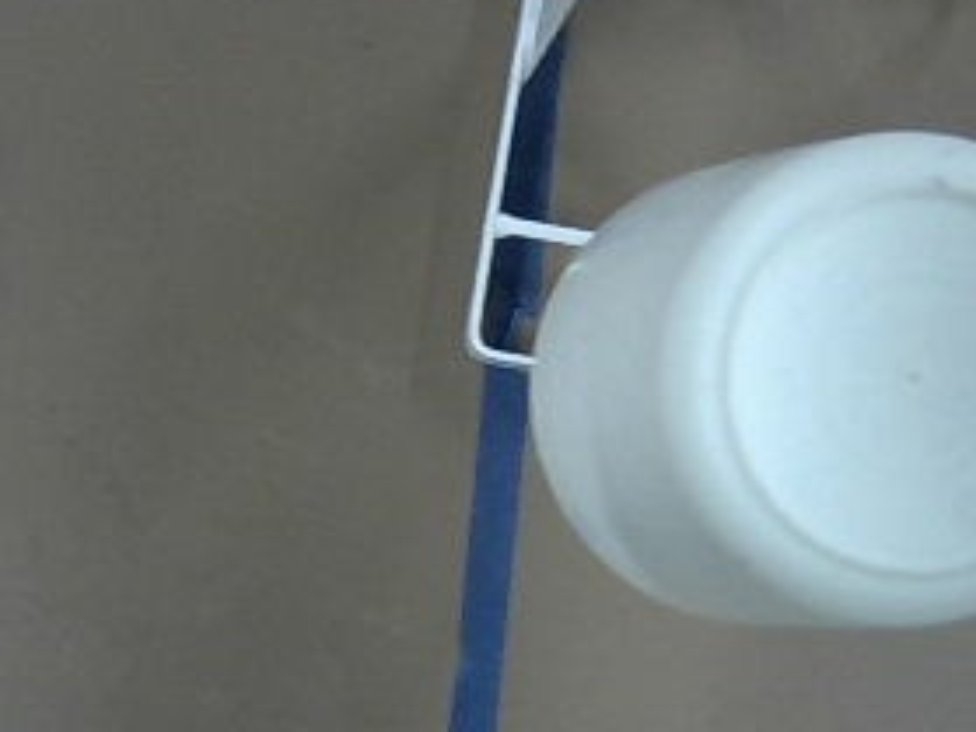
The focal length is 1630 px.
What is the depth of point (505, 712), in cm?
33.9
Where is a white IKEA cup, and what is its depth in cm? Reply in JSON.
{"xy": [841, 425], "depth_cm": 18.3}
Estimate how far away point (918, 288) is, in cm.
18.4
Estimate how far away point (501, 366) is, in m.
0.338
